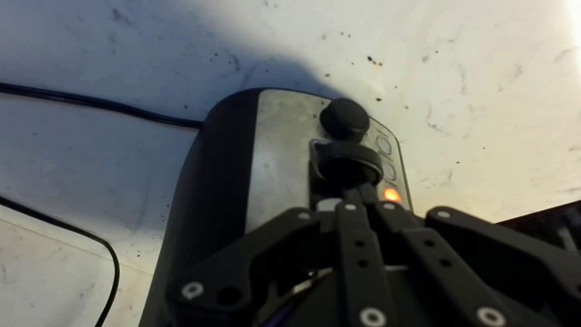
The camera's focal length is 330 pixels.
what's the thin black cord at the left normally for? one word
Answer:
Power
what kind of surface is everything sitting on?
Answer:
It's a white, grey-veined marble-look countertop with some crumbs on it.
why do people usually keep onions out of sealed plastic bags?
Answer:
Trapped moisture makes them sprout or rot sooner.
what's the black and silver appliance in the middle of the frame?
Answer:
Looks like a toaster
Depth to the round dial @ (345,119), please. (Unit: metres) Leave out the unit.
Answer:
0.186
